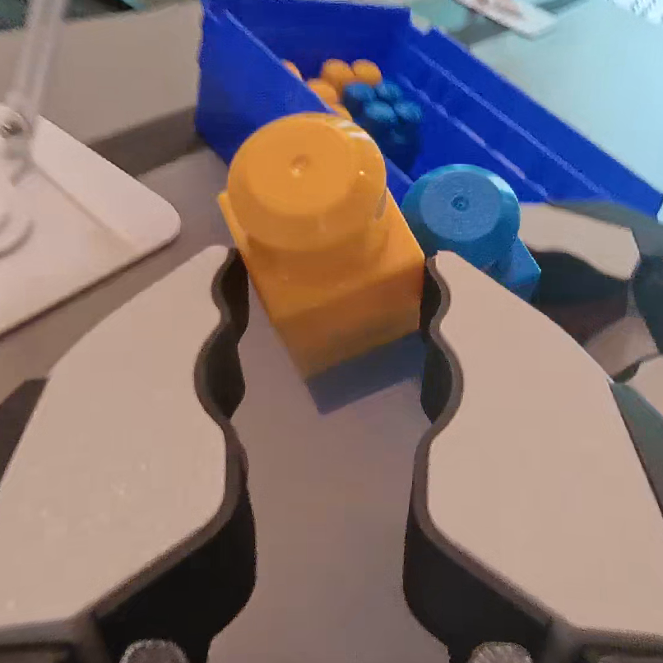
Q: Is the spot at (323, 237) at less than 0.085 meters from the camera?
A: nope
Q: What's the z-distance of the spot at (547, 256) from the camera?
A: The distance between the lens and the spot at (547, 256) is 0.235 meters.
